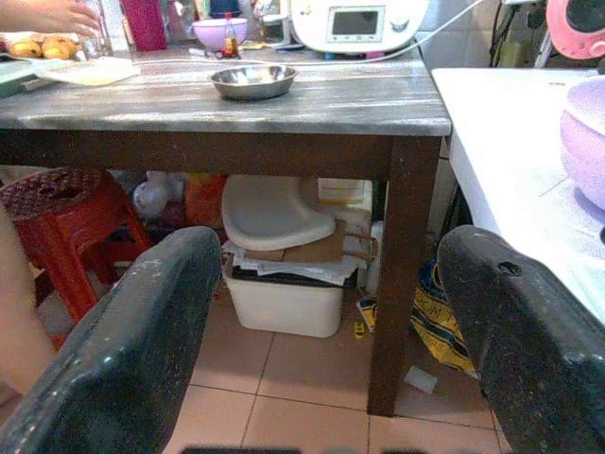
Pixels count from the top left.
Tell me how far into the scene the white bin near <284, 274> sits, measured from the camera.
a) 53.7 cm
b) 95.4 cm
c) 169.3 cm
b
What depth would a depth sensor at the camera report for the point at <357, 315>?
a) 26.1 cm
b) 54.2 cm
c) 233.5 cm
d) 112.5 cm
d
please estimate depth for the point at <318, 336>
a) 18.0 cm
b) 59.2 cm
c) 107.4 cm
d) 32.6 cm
c
